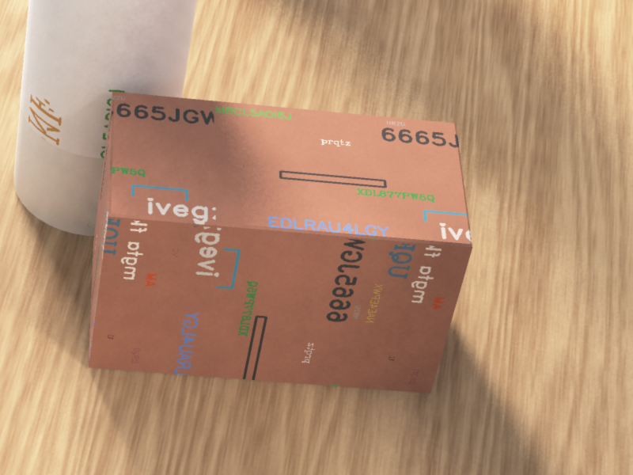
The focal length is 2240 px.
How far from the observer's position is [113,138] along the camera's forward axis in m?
0.780

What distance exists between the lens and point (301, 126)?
801mm

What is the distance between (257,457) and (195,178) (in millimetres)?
101

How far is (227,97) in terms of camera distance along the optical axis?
0.925 meters

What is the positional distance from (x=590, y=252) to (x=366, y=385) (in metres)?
0.127

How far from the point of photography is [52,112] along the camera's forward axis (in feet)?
2.684

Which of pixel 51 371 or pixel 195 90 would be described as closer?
pixel 51 371

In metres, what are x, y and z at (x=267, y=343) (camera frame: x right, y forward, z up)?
(-0.018, 0.799, -0.038)

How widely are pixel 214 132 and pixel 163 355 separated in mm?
82

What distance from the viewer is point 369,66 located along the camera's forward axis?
3.131 feet

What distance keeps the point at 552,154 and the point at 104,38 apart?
0.748ft

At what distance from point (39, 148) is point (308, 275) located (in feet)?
0.408

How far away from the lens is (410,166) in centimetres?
79.4

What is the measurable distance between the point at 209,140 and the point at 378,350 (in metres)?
0.097

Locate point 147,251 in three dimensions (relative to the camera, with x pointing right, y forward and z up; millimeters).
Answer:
(-58, 765, -5)

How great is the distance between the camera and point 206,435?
79.1 cm

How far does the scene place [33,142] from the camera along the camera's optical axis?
0.835 meters

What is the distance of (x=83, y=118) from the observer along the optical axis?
81.4 cm

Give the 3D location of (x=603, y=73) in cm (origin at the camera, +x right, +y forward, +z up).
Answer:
(12.5, 97.7, 7.2)
